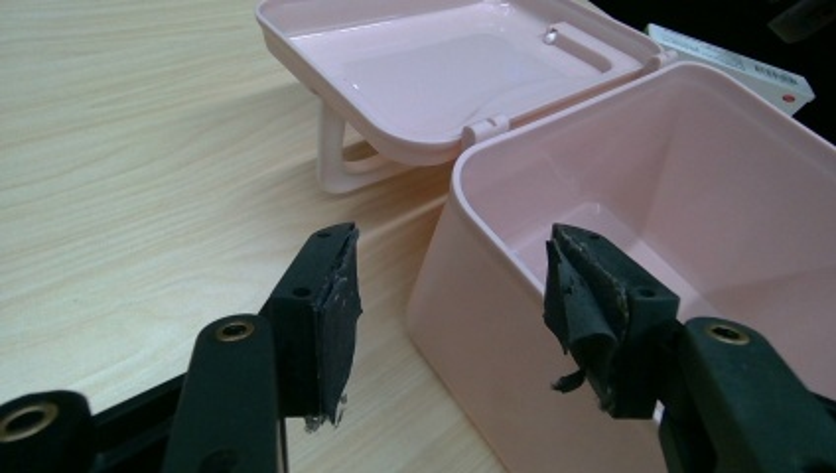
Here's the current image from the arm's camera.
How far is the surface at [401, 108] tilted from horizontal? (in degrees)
about 7°

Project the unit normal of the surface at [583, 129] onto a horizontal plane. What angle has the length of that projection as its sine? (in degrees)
about 88°

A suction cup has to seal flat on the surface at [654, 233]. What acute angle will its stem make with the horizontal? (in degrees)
about 3°

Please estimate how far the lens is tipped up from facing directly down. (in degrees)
about 37°

